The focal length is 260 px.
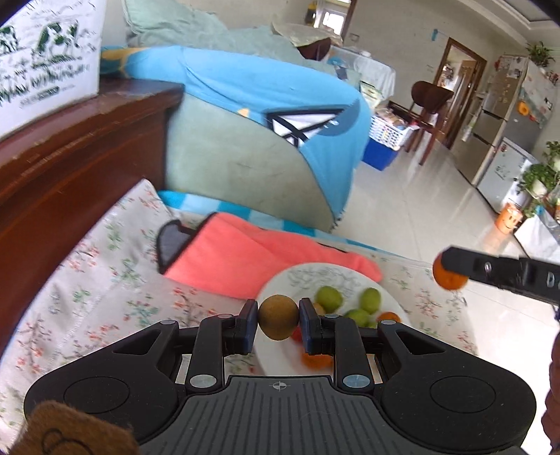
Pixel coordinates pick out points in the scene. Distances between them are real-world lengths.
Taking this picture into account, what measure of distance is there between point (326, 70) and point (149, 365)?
6.354ft

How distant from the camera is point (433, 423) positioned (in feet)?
0.124

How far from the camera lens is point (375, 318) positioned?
299 mm

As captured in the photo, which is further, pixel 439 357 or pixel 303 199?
pixel 303 199

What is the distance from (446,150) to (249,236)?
14.412ft

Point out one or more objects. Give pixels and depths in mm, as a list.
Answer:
- dark wooden cabinet (70, 157): 196 mm
- coral-pink towel (245, 255): 309 mm
- small brown round fruit (278, 317): 131 mm
- floral cloth (87, 280): 230 mm
- white plate (280, 284): 298 mm
- orange (449, 278): 156 mm

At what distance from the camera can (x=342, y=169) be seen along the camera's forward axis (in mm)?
378

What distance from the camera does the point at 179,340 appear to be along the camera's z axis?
0.088m

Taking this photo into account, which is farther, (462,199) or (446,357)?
(462,199)

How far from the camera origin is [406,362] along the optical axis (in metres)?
0.063

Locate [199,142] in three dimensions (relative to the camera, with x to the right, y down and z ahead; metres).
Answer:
(-0.131, -0.140, 0.400)

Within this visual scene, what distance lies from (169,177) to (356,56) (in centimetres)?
226.1

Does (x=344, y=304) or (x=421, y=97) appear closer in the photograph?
(x=344, y=304)

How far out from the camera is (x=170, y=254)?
1.009 feet

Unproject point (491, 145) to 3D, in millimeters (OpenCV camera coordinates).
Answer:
(2341, -950, 2102)

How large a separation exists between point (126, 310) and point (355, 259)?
11.94 inches

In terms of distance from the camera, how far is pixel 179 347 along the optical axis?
86 millimetres

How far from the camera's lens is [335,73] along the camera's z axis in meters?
1.577
